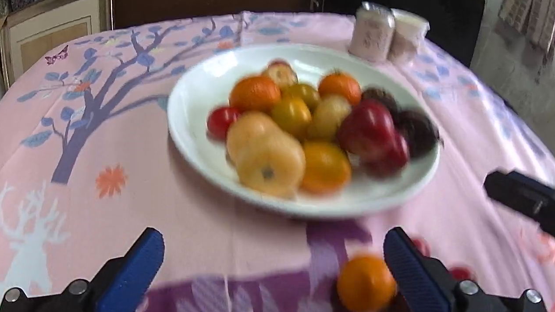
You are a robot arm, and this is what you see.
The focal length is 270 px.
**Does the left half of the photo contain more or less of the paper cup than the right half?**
Less

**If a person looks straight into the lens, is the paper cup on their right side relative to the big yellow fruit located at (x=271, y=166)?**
No

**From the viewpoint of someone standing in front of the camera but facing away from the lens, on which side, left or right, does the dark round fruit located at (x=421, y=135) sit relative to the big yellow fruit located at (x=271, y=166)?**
Right

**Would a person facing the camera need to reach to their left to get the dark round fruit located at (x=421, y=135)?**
Yes

